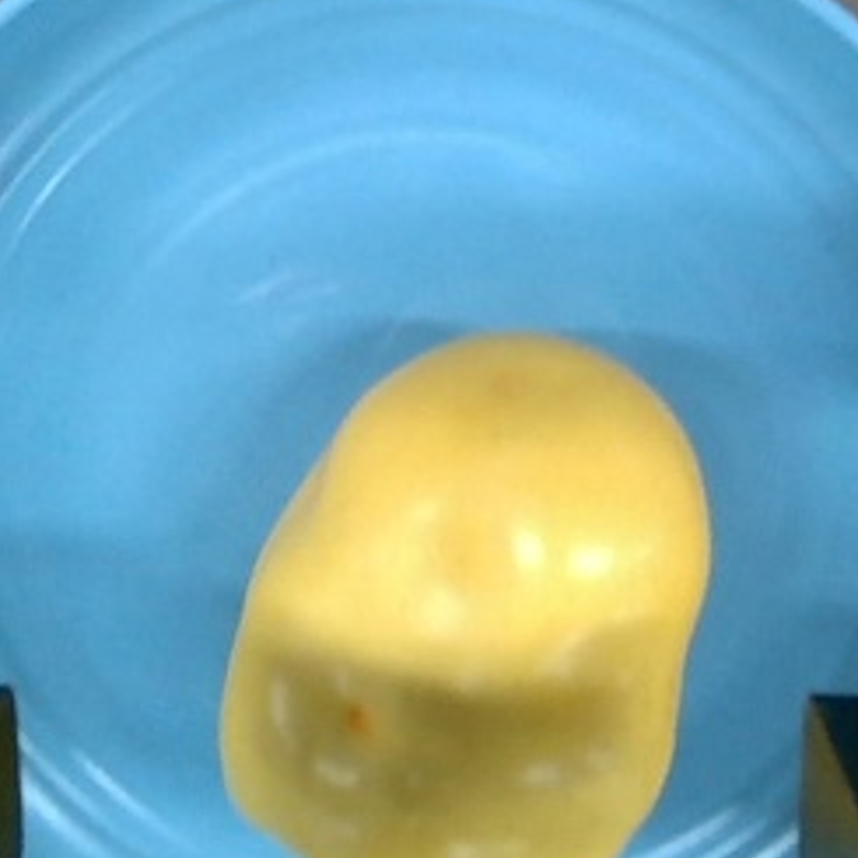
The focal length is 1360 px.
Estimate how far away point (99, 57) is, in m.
0.204
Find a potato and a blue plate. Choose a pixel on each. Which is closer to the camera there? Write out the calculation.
Potato: at (474, 635), depth ≈ 18.0 cm
Blue plate: at (85, 299), depth ≈ 21.6 cm
Compare the depths: 18.0 < 21.6
Closer to the camera: potato
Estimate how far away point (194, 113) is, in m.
0.210
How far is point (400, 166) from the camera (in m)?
0.215
